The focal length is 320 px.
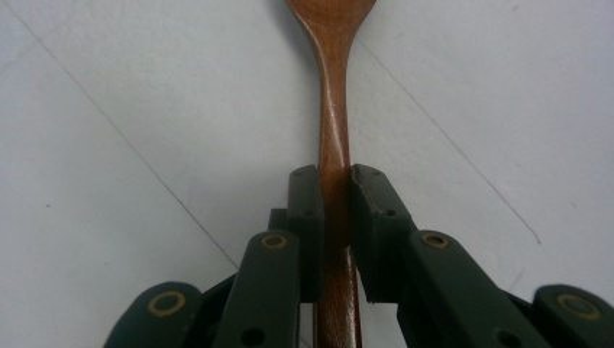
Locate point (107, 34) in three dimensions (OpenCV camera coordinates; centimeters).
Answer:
(-7.8, -5.5, 12.2)

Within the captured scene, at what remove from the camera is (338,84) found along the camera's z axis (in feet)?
0.315

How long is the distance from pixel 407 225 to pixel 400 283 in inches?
0.56

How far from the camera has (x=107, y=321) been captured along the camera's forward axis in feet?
0.394

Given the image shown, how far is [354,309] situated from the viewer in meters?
0.089

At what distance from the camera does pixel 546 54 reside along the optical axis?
0.127 m

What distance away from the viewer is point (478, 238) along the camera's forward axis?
0.125 meters

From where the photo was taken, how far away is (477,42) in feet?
0.415

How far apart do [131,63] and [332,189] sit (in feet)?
0.308

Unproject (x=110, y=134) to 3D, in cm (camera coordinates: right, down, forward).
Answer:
(-7.6, -1.5, 12.1)

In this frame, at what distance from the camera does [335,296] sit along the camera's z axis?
0.089 m

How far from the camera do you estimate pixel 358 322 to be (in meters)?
0.090

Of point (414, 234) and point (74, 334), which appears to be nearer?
point (414, 234)

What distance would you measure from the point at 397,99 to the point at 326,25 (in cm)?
4.5

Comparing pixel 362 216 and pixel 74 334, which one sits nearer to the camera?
pixel 362 216

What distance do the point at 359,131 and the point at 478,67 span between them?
55 mm

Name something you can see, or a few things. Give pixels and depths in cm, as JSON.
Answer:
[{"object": "spoon", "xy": [330, 87], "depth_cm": 9.6}]

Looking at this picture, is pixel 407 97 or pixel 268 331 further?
pixel 407 97
